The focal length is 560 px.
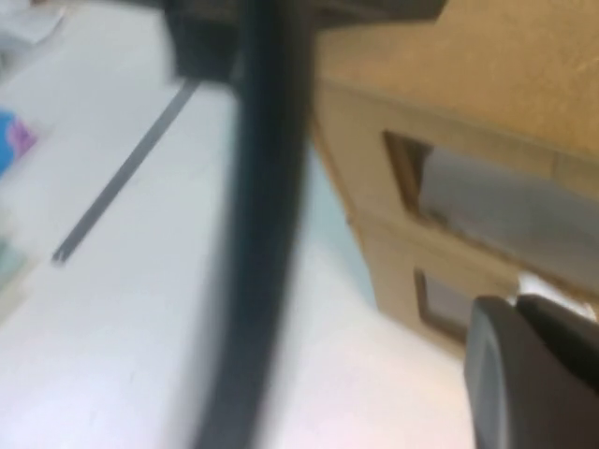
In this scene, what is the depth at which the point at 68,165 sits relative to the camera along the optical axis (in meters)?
0.802

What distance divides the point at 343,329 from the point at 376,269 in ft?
0.388

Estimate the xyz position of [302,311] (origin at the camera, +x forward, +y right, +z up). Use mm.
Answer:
(535, 10, -76)

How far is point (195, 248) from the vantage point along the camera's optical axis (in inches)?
24.73

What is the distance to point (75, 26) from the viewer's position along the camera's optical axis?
3.452 ft

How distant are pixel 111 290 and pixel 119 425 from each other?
159mm

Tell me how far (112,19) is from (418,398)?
34.33 inches

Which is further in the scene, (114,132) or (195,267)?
(114,132)

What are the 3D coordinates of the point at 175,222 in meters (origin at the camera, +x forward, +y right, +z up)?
(0.663, -0.137, 0.010)

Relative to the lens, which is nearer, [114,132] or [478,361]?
[478,361]

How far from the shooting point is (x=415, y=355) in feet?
1.556

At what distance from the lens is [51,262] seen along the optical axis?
696 millimetres

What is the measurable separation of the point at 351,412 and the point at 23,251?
0.484 metres

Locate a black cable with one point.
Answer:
(253, 234)

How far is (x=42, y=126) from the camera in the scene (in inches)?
34.83

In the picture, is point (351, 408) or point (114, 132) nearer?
point (351, 408)

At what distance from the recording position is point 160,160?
0.738m

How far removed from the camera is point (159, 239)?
2.147 ft
